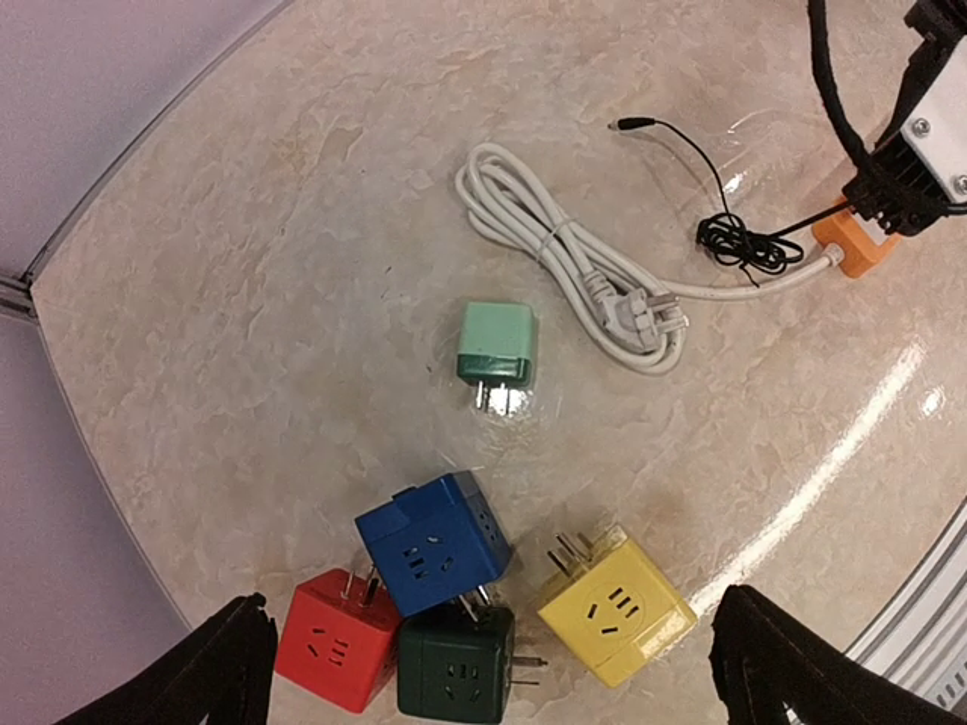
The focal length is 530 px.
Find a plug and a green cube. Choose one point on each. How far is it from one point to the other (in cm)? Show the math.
Plug: pixel (609, 603), depth ≈ 23.6 cm
Green cube: pixel (494, 355), depth ≈ 29.8 cm
Gap in the image plane ≈ 13.2 cm
Depth gap = 29.8 - 23.6 = 6.2 cm
Distance = √(gap in the image plane² + depth gap²) = √(13.2² + 6.2²) = 14.6 cm
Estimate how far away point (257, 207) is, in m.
0.374
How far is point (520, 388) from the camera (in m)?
0.320
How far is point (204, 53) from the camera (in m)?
0.421
